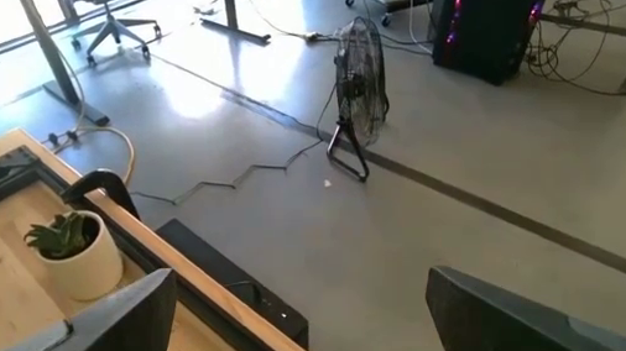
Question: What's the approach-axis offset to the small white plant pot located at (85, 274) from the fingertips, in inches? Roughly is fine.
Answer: 11 in

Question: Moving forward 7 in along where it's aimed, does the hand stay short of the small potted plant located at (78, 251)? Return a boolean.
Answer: True

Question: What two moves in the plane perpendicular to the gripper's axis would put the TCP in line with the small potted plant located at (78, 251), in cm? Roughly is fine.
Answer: 22 cm left / 14 cm down

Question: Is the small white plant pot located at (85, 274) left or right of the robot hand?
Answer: Left

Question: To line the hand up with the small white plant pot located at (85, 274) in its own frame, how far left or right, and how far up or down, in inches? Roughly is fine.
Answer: 8 in left / 6 in down

